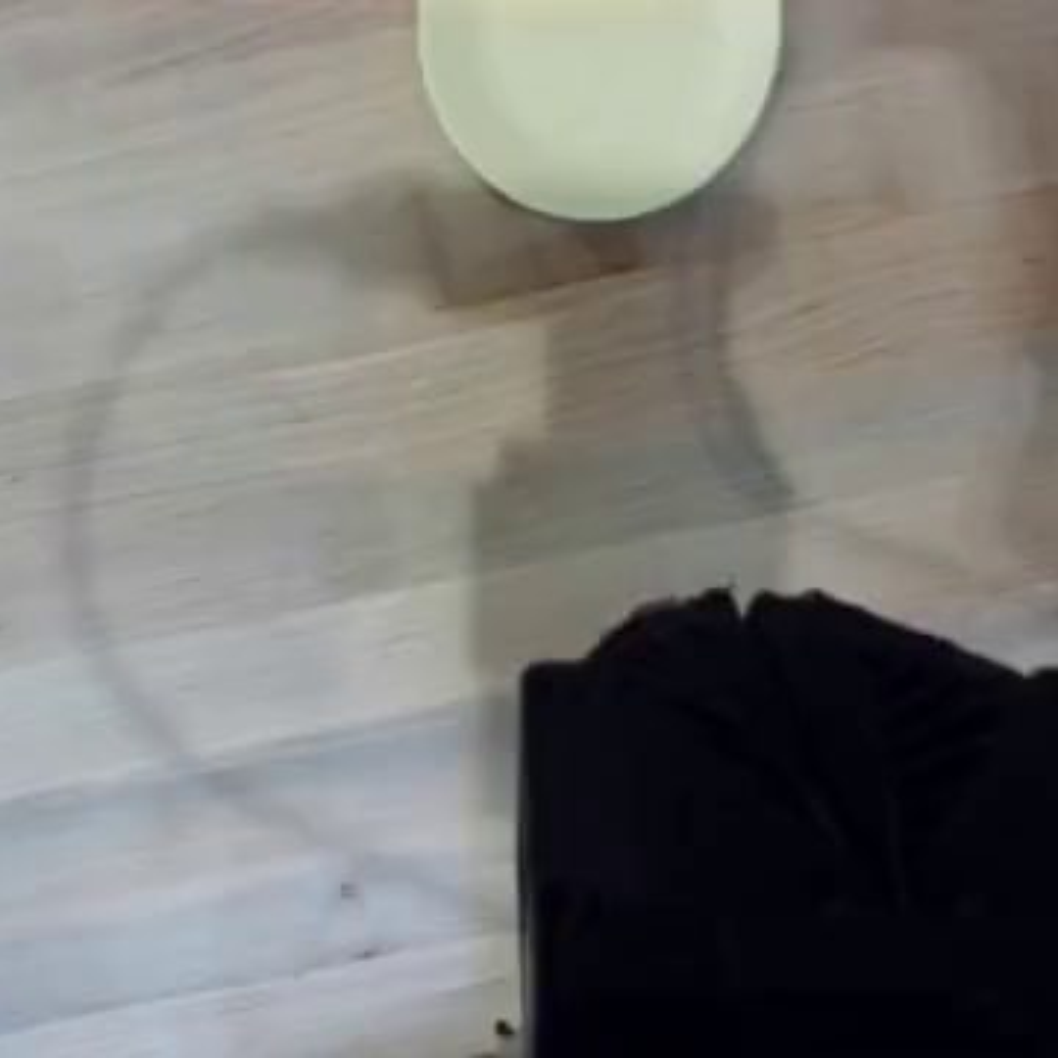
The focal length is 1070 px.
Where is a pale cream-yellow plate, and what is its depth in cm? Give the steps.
Pixel: (601, 86)
Edge pixels: (436, 111), (762, 111)
Size in pixels = 762 - 436 = 326 px
Actual size ≈ 10.5 cm
Depth = focal length × actual size / size in pixels = 1070 × 10.5 / 326 = 34.5 cm
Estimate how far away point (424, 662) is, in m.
0.385
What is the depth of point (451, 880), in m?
0.401
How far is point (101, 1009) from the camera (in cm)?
40.6
